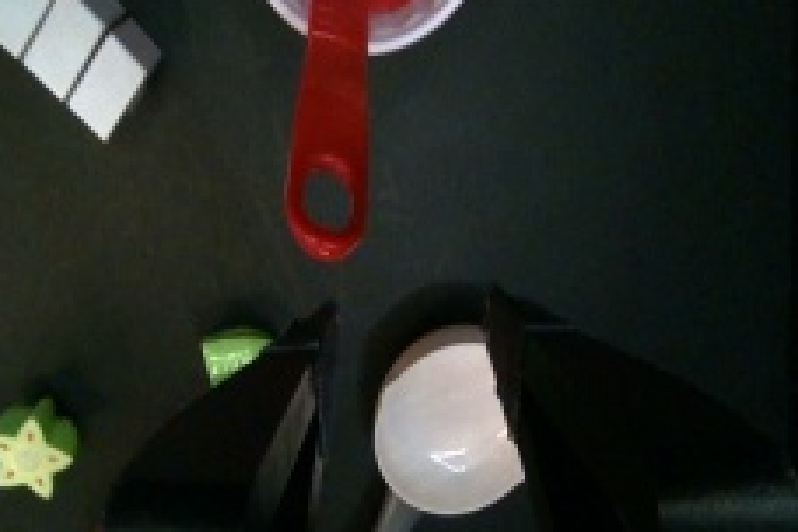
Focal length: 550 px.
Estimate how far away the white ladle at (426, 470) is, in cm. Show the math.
Actual size ~ 11.0 cm
Edges: (374, 461), (512, 486)
Size in the image = sqrt((512 - 374)**2 + (486 - 461)**2) = 140 px
Depth = focal length * actual size / size in the image = 550 * 11.0 / 140 = 43.2 cm
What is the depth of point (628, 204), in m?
0.396
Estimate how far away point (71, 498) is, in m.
0.418
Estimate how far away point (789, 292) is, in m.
0.431
